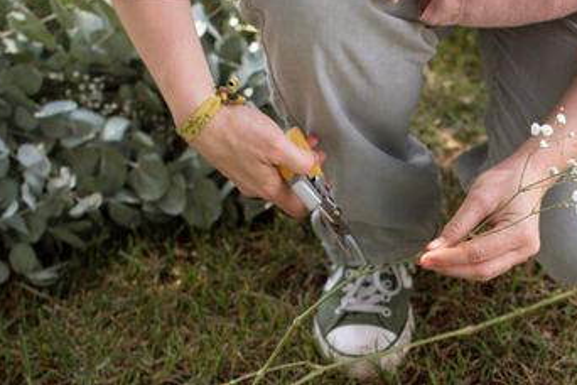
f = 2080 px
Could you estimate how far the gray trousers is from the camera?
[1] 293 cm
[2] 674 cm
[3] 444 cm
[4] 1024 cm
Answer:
1
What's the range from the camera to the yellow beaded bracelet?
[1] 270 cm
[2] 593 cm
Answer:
1
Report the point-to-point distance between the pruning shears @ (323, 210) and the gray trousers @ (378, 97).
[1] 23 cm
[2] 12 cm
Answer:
1
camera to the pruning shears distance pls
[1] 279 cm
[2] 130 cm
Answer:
1
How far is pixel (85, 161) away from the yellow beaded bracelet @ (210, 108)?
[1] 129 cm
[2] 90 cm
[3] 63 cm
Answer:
3
